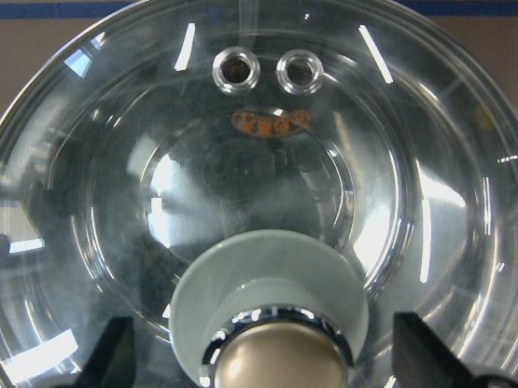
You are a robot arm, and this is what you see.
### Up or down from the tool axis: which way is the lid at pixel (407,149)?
up

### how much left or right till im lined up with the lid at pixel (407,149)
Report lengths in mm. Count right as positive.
81

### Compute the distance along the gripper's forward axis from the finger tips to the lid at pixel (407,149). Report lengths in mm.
69

